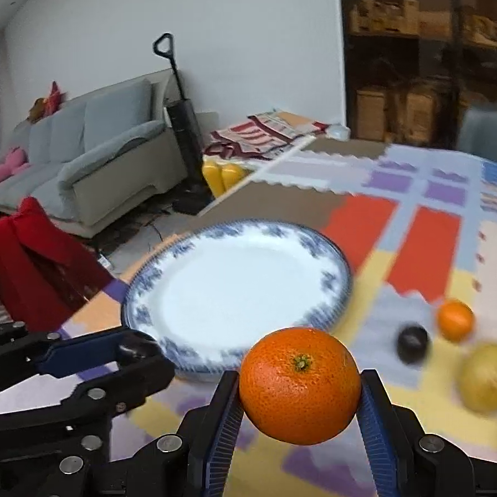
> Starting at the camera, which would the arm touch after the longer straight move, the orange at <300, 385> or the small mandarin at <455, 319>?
the small mandarin
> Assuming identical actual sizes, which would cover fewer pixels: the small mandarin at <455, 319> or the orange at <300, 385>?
the small mandarin
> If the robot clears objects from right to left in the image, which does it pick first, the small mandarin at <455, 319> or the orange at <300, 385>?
the small mandarin
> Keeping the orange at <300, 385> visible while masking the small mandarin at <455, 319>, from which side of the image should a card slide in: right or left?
right
